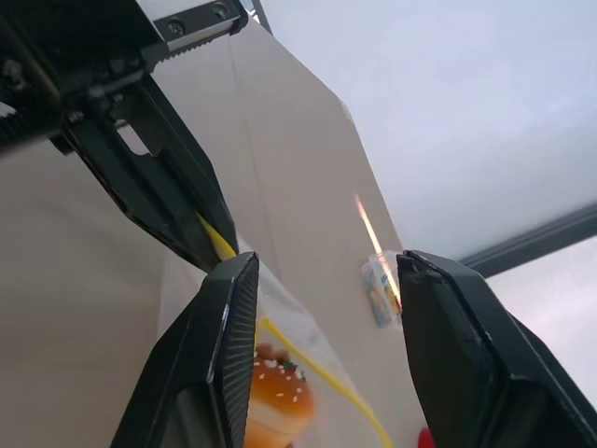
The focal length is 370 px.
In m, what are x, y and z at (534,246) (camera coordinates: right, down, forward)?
(0.509, 0.046, 0.772)

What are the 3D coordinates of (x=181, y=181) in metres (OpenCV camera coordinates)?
(-0.039, -0.015, 0.129)

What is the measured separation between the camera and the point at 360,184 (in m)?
0.69

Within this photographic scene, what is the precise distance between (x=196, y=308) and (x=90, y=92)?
0.09m

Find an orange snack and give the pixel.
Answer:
(274, 398)

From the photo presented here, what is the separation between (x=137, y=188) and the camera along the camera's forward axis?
0.409 feet

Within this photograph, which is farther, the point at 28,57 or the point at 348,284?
the point at 348,284

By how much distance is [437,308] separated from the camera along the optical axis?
7.3 cm

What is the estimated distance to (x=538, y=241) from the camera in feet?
2.53

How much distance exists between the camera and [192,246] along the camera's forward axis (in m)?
0.13

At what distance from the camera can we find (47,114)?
115mm

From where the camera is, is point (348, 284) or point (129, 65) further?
point (348, 284)

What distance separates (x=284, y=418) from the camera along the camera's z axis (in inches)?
8.83

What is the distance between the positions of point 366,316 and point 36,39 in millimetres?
421

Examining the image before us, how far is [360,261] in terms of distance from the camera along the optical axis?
20.31 inches

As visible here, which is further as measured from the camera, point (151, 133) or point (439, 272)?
point (151, 133)

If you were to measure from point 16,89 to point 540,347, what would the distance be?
0.487ft

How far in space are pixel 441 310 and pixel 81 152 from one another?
118 millimetres
